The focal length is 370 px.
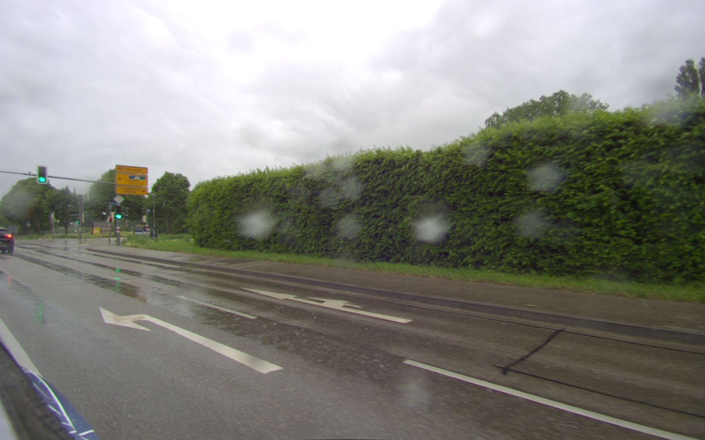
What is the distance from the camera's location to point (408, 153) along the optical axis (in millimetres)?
11848

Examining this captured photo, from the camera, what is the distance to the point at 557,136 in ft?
29.5

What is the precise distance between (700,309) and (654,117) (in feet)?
12.7

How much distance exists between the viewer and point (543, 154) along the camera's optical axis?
362 inches

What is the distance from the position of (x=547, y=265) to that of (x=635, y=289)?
216cm

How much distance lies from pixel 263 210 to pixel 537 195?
11.5m

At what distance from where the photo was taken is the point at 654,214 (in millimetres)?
7703

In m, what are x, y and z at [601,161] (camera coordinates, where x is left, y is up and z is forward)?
(-5.74, 1.26, 8.25)

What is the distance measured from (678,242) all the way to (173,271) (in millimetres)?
13916

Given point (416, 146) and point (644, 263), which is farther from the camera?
point (416, 146)

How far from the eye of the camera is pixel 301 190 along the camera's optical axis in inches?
579

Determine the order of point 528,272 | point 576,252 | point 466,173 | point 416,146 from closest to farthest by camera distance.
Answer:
point 576,252 → point 528,272 → point 466,173 → point 416,146

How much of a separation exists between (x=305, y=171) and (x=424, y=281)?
643 cm

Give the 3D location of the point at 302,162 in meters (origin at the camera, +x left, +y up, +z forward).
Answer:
(1.96, 2.38, 16.03)

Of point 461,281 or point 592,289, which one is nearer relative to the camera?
point 592,289

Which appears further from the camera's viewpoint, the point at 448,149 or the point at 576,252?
the point at 448,149

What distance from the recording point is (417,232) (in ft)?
37.3

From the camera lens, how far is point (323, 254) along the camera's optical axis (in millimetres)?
14228

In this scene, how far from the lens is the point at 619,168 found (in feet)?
26.5

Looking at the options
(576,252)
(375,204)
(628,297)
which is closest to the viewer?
(628,297)

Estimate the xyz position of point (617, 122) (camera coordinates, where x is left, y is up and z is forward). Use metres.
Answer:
(-6.06, 2.11, 8.22)

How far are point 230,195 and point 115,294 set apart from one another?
66.0 feet

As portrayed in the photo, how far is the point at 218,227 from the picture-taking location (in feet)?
62.6
